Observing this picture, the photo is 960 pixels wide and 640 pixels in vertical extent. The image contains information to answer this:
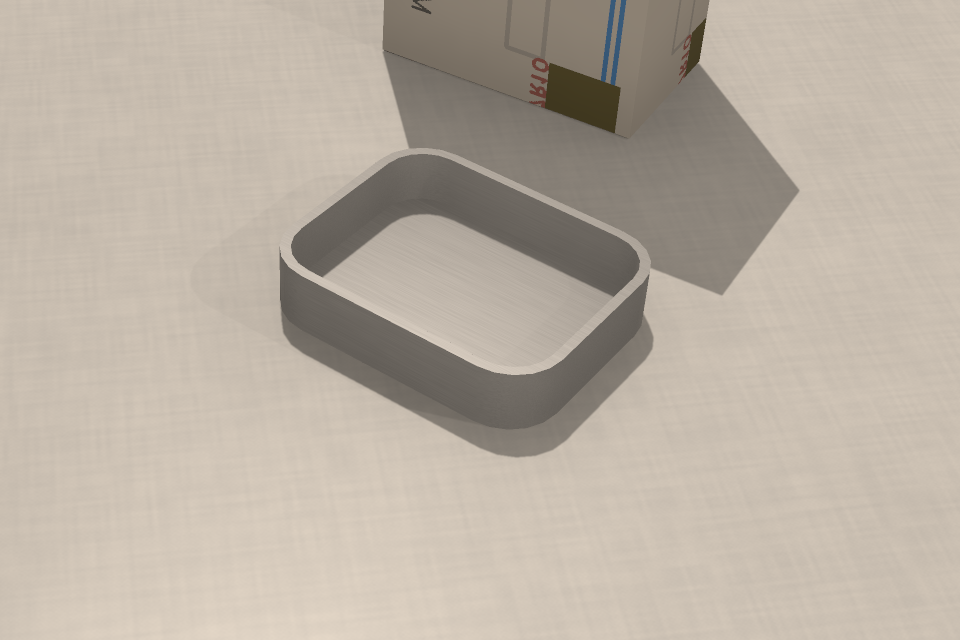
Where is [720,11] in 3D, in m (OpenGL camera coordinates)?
(0.089, 0.114, -0.671)

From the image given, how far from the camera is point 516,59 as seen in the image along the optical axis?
23.94 inches

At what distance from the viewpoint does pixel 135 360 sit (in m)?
0.507

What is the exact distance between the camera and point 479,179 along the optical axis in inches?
21.72

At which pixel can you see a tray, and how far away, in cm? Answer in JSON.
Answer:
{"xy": [464, 286], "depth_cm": 53.6}

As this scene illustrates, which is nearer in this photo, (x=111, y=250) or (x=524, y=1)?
(x=111, y=250)

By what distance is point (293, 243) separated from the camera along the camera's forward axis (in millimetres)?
522

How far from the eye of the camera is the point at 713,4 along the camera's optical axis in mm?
674

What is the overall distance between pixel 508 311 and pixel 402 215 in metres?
0.054

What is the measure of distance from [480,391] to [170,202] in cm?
13.3

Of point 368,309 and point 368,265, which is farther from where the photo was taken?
point 368,265

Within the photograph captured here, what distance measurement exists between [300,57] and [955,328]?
0.789 feet

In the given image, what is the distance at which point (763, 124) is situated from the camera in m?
0.616

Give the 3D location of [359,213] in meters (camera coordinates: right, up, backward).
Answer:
(-0.036, 0.032, -0.549)

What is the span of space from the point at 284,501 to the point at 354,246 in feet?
0.342

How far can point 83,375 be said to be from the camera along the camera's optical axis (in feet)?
1.643

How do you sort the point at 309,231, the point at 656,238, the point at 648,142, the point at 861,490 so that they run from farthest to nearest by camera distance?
the point at 648,142, the point at 656,238, the point at 309,231, the point at 861,490

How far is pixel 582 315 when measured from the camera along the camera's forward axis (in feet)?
1.735
